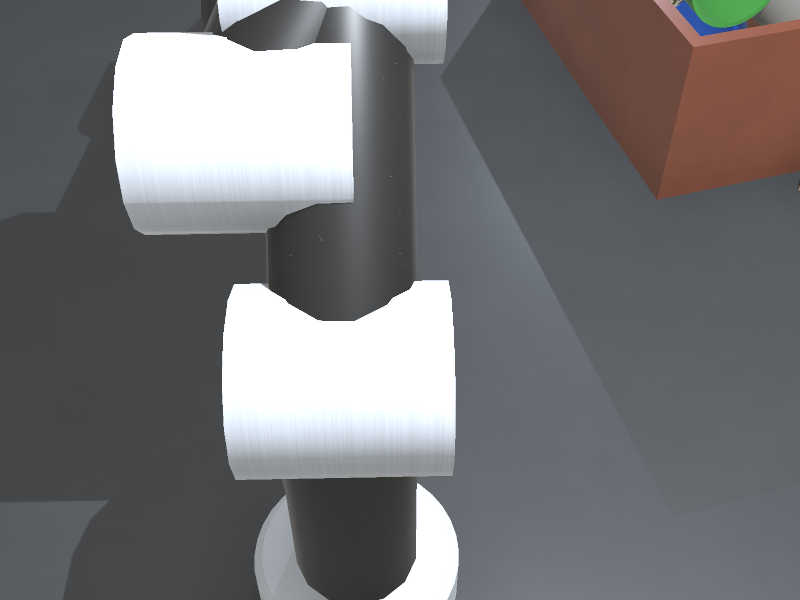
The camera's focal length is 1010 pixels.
### Estimate the true distance between the surface at (293, 10) and the surface at (503, 230).
1. 34.2 centimeters
2. 60.9 centimeters
1.

### The surface at (314, 520) further away than the surface at (293, 10)?
1. No
2. Yes
2.

### How far does the camera sit from the surface at (503, 230)?
1. 14.4 centimeters
2. 6.7 centimeters
3. 66.7 centimeters
4. 31.0 centimeters
3.

### Estimate depth: the surface at (103, 487).
1. 134.4 centimeters
2. 53.5 centimeters
3. 84.8 centimeters
4. 33.8 centimeters
2.

